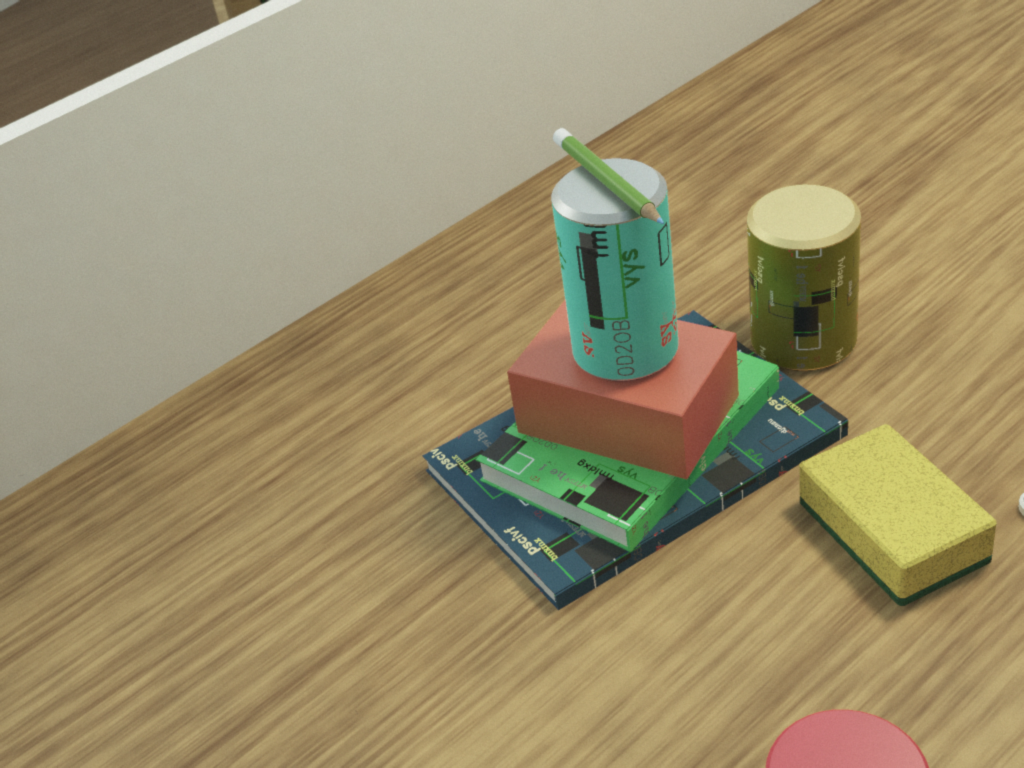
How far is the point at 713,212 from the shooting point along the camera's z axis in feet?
3.68

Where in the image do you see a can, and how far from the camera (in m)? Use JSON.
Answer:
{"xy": [616, 273], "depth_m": 0.784}

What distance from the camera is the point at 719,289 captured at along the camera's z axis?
1042mm

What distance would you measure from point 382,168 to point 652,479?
14.79 inches

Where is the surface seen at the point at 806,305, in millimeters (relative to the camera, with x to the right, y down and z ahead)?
(196, -52, 916)

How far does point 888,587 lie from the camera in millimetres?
795

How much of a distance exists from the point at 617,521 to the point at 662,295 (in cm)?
13.8

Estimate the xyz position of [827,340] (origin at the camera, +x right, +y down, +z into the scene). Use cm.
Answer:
(21.4, -3.0, 93.7)

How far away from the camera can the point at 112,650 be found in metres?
0.85

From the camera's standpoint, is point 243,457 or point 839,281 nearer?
point 839,281

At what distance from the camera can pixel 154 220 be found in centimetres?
96.0

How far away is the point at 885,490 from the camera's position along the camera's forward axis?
81.4 centimetres

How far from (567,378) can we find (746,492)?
0.14 metres

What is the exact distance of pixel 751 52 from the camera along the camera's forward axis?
131.8 centimetres

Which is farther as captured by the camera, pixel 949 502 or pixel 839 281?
pixel 839 281

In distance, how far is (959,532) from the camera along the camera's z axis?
78.1 centimetres

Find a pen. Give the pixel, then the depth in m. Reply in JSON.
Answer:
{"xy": [607, 175], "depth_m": 0.776}

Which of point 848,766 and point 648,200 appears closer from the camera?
point 848,766

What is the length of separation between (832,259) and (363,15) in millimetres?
386
